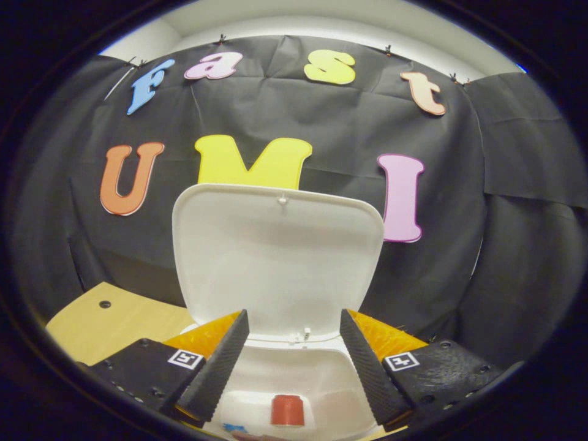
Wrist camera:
1. Estimate how far from the lens the spot at pixel (375, 204) is. (in cm) Roughly is fine.
54 centimeters
2. Compared with the spot at pixel (357, 175), is the spot at pixel (256, 295) closer to the camera?
Yes
3. How far into the scene is the spot at pixel (192, 175), counting from the camera, in cm? Roughly is fine.
53 centimeters
4. Looking at this photo, what's the depth of the spot at pixel (195, 141), in cm? Roughly is fine.
51 centimeters
5. Could you work out the distance between the spot at pixel (375, 204) and the spot at pixel (192, 175), in cm? Roughly is fine.
56 centimeters
6. What's the as-the-crow-flies distance from the spot at pixel (356, 211) to the spot at pixel (195, 141), in cm? Roughly is fine.
58 centimeters
7. Distance of the spot at pixel (267, 194) from the lens, in cm? Roughly is fine.
16 centimeters
